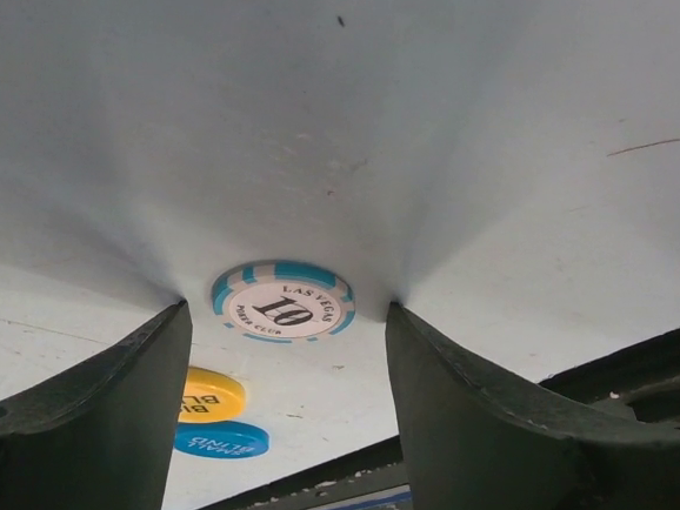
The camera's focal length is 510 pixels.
Prompt: how far in front of the tool tip is the blue disc @ column 224, row 441, along the approach
Response: 0.005 m

Prompt: What is the fingertip distance to the yellow disc @ column 213, row 401?
1: 0.017 m
2: 0.035 m
3: 0.009 m
4: 0.070 m
Response: 4

Prompt: Where is the blue disc @ column 224, row 441 left-right relative to the gripper fingers, and how far?
1: left: 0.032 m
2: right: 0.032 m
Response: 1

